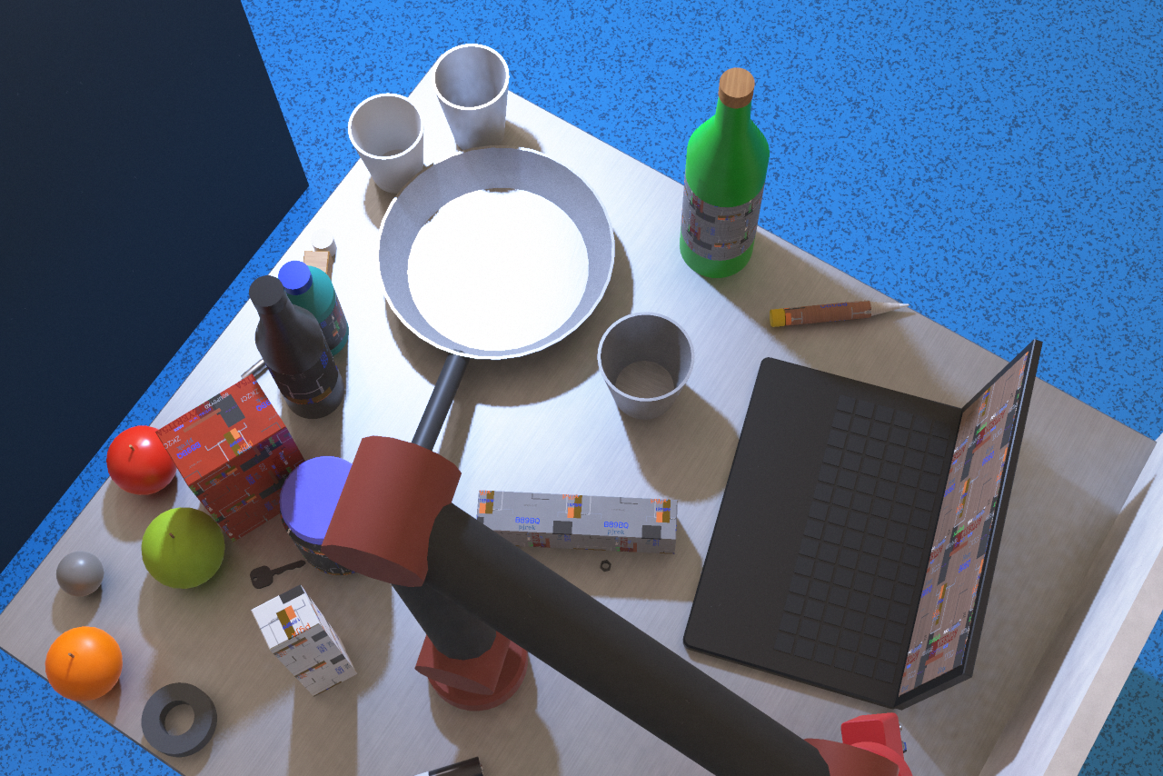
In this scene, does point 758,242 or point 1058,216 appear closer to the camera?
point 758,242

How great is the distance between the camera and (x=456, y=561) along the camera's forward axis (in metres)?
1.024

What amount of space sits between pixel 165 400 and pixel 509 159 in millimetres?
841

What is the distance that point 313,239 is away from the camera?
1.590 metres

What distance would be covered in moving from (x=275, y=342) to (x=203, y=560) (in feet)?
0.711

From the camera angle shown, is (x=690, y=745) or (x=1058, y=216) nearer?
(x=690, y=745)

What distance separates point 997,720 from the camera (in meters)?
1.417

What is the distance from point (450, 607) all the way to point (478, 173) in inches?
23.12

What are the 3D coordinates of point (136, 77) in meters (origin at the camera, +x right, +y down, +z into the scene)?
(-0.517, -0.361, 1.810)

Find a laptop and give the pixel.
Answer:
[861,532]

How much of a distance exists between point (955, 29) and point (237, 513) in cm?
149.5

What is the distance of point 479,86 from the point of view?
64.22 inches

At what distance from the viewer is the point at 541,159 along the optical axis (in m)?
1.600

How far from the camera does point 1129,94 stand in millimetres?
2377

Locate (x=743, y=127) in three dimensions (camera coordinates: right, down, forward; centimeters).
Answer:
(14.3, -22.9, 136.9)

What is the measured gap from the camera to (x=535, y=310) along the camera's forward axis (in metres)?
1.577

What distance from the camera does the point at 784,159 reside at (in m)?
2.346

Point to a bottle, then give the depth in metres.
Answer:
(724, 183), 1.414 metres

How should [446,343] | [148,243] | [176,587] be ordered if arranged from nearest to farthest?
[176,587]
[446,343]
[148,243]
